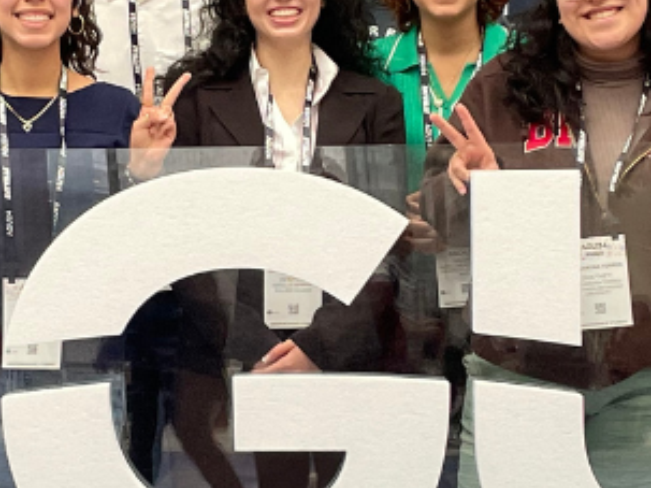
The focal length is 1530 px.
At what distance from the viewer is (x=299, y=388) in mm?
1946

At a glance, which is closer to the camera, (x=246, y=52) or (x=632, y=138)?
(x=632, y=138)

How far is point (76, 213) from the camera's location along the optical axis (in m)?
1.94

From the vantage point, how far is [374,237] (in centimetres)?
194

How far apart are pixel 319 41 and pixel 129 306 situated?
105 cm

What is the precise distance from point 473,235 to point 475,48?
42.2 inches

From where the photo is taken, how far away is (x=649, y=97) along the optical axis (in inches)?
88.5

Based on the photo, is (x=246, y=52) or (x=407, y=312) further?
(x=246, y=52)

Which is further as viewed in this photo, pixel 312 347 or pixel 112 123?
pixel 112 123

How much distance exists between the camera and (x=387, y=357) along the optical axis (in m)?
1.97

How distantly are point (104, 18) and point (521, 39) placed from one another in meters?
1.18

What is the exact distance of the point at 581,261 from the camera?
1963mm

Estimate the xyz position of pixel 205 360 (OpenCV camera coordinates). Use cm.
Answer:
(-15, 15, 195)

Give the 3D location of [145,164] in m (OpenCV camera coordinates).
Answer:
(-0.23, -0.10, 1.97)

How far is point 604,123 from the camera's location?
2.24m

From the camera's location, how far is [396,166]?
1.97 meters

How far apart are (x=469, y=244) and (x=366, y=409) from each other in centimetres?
25

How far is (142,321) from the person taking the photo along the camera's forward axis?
1.95 m

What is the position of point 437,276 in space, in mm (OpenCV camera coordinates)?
(141, 41, 1963)

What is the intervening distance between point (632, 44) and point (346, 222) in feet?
2.36

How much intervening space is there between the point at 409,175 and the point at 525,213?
154 millimetres
